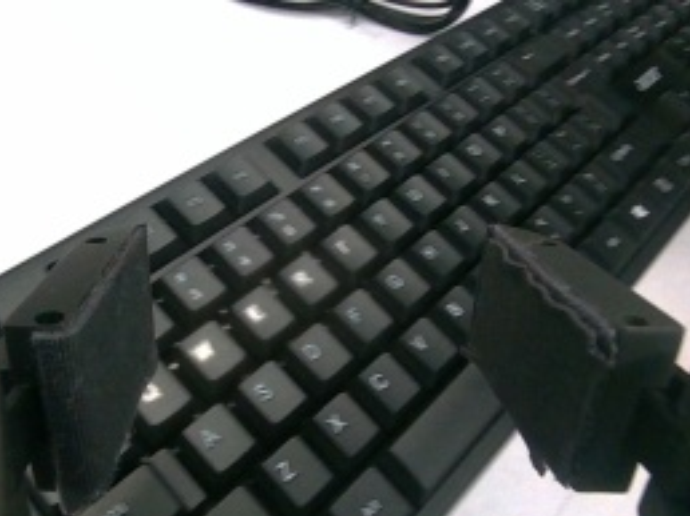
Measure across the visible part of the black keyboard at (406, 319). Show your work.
True size ≈ 13.2 cm
Edge pixels: (293, 115), (485, 461)
Apparent size = √((485 - 293)² + (461 - 115)²) = 396 px
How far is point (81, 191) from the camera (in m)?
0.20
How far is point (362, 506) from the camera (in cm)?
14.5
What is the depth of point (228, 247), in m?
0.17
